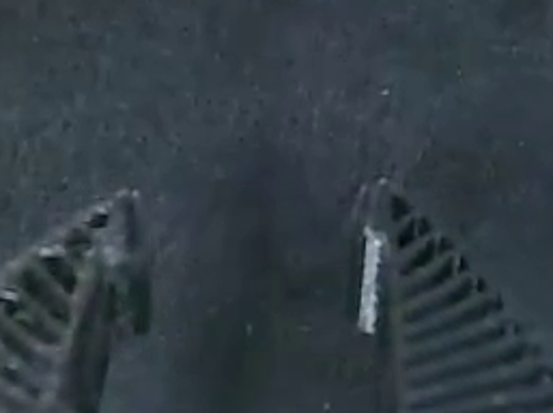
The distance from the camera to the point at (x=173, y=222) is 15.2 centimeters.
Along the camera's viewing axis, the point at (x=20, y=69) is 14.6 centimeters out.
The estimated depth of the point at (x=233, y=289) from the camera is 15.4 centimeters.
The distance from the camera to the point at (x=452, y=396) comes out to 9.8 centimeters.
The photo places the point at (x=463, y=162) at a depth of 16.1 centimeters.
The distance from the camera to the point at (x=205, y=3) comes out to 15.2 centimeters.
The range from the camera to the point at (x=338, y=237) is 15.8 centimeters.
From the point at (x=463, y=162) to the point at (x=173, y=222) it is 4.8 centimeters.
